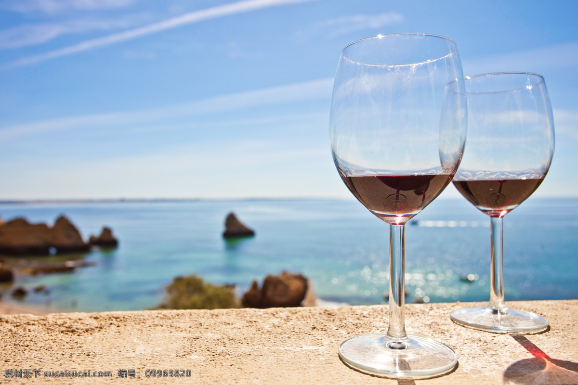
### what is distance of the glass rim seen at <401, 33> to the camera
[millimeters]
Approximately 291 mm.

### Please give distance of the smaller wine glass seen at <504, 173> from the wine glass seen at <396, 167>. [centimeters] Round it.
approx 15 cm

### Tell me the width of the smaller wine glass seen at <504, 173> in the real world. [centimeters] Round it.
About 7 cm, judging by the image.

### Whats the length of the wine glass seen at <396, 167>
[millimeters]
I'd say 200 mm.

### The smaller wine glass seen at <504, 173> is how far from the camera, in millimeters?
Roughly 382 mm from the viewpoint.

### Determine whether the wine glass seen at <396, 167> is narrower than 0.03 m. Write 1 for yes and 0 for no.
0

